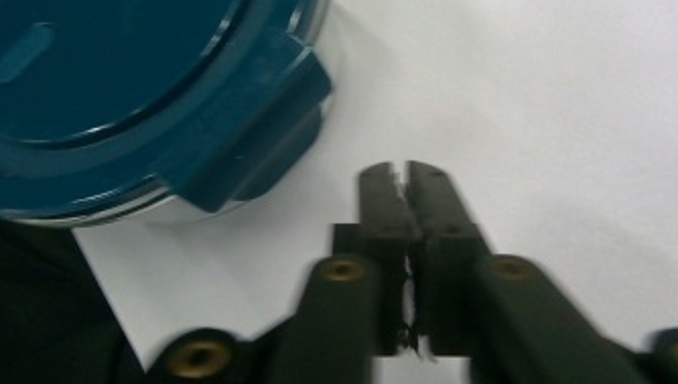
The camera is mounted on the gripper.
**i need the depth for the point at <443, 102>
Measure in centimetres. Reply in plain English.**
Seen from the camera, the point at <443, 102> lies at a depth of 17.2 centimetres.

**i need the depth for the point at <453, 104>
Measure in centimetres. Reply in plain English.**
Seen from the camera, the point at <453, 104> lies at a depth of 17.0 centimetres.

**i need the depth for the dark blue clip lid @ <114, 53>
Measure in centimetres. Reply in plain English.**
Seen from the camera, the dark blue clip lid @ <114, 53> lies at a depth of 12.8 centimetres.

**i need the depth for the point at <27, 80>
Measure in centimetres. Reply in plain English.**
Seen from the camera, the point at <27, 80> lies at a depth of 13.5 centimetres.

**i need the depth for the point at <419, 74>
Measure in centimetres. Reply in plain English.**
Seen from the camera, the point at <419, 74> lies at a depth of 17.8 centimetres.

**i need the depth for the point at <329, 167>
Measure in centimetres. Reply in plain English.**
Seen from the camera, the point at <329, 167> lies at a depth of 17.7 centimetres.

